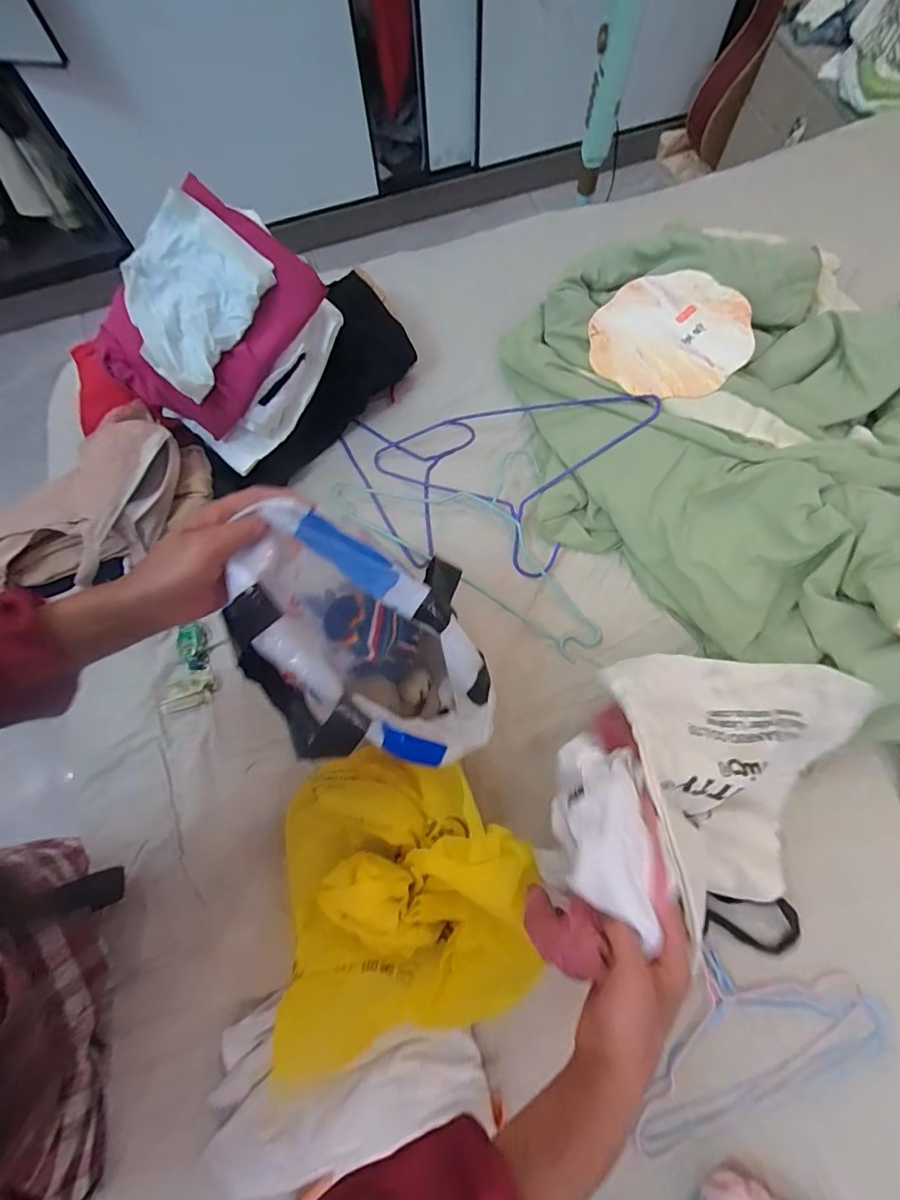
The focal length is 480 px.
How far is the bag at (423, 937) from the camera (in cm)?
46.8
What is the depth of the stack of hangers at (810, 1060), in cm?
49.1
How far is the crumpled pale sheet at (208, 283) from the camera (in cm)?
56.0
